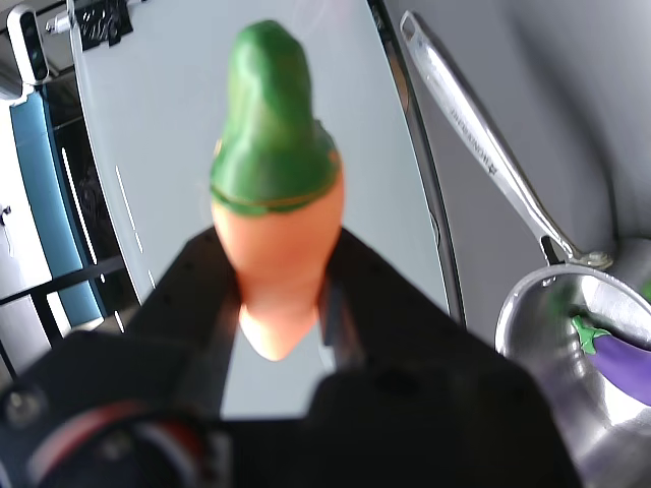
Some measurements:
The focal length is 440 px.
What is the true 3D distance from point (585,313) to point (589,110) in centimetres? Roughly is fine.

18

Next, the distance between point (124,79) and point (468,307). (in centimetres) Roughly is fine.

51

Estimate how far from the lens point (124,79) is. (in centimetres) Roughly is fine.

44

Let me check the distance from point (599,138) to point (476,189). (in centimetres) Roughly is fine.

19

